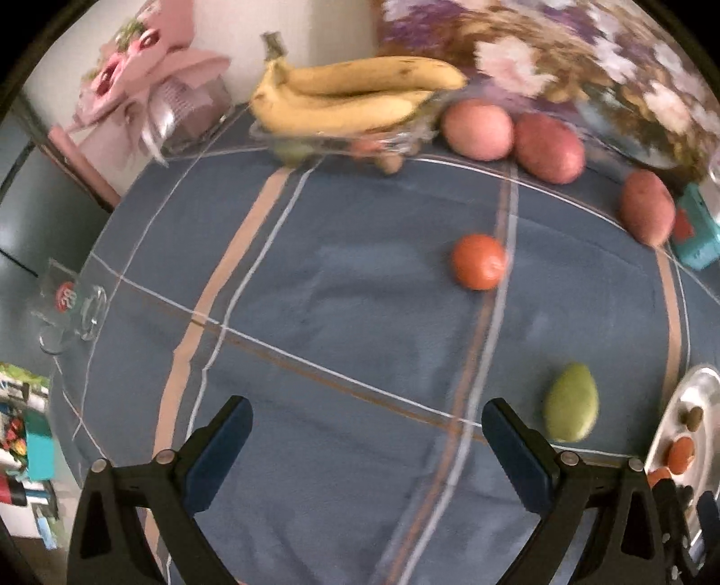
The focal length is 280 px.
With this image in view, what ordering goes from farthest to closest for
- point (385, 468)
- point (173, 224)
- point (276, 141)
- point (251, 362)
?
point (173, 224), point (276, 141), point (251, 362), point (385, 468)

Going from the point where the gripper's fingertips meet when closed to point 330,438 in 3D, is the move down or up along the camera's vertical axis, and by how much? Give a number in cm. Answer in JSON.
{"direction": "down", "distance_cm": 4.4}

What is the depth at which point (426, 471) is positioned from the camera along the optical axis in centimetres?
14.9

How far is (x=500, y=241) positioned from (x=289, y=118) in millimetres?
212

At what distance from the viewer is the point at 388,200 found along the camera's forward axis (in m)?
0.220

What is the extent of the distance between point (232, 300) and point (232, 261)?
0.132 ft

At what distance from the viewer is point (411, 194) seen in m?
0.218

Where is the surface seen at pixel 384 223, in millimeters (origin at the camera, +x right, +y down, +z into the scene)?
(17, -74, 211)

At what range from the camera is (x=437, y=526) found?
135 millimetres

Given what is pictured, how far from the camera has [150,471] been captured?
0.051 metres

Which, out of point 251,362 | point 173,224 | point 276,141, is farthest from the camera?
point 173,224

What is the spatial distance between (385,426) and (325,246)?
141 millimetres

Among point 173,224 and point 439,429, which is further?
point 173,224

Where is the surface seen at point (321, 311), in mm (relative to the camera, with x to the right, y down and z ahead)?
(-31, -3, 194)

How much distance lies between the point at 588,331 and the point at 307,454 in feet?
0.724

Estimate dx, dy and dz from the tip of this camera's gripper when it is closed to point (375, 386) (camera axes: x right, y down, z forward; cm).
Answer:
(0.7, 1.0, 4.1)

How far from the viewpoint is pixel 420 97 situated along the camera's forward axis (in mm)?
194

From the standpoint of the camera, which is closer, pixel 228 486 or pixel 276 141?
pixel 228 486

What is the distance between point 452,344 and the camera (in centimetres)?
17.4

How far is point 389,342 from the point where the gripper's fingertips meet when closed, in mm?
55

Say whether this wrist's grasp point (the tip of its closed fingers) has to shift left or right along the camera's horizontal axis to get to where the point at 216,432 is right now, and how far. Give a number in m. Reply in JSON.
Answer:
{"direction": "left", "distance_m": 0.048}

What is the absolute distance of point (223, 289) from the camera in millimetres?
216

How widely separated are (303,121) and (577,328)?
280 millimetres

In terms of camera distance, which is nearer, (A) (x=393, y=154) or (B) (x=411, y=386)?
(B) (x=411, y=386)

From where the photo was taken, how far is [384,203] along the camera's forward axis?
0.219 metres

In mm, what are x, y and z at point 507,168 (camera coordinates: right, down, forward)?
(140, -144, 216)

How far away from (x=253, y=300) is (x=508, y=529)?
0.835 feet
